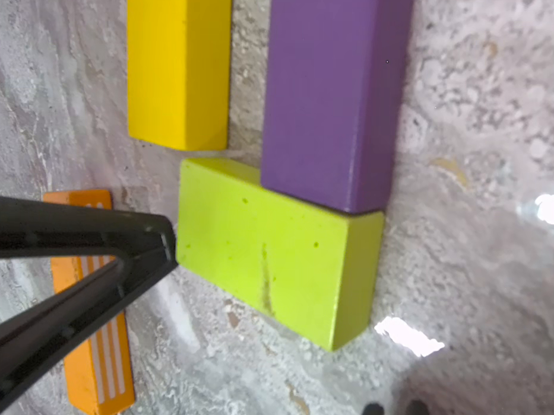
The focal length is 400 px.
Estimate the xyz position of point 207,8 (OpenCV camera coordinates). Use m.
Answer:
(-0.017, -0.051, 0.118)

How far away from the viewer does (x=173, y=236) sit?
136 millimetres

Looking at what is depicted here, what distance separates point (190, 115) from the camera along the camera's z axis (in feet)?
0.398

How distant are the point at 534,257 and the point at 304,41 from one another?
6.3 cm

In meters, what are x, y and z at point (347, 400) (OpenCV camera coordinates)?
(0.020, 0.049, 0.109)

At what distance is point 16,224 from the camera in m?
0.116

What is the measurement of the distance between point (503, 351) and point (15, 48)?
0.263 metres

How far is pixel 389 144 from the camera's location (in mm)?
85

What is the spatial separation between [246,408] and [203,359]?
0.024 meters

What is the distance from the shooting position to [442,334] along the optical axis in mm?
85

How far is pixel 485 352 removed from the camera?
78 mm

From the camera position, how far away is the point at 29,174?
0.252 meters

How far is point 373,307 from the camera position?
0.099 metres

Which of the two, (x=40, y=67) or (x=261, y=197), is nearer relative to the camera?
(x=261, y=197)

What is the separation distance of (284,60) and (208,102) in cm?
3.9

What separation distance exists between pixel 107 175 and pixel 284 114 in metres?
0.121

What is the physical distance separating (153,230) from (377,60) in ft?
0.276

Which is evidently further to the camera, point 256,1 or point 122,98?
point 122,98

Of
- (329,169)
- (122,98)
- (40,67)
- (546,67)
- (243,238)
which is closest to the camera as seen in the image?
(546,67)

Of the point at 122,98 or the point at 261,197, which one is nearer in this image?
the point at 261,197

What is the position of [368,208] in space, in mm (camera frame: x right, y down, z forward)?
(20, 0, 85)

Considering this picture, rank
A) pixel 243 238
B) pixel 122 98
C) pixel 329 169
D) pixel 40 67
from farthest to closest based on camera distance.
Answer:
pixel 40 67
pixel 122 98
pixel 243 238
pixel 329 169

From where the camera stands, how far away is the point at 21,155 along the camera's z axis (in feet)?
0.847
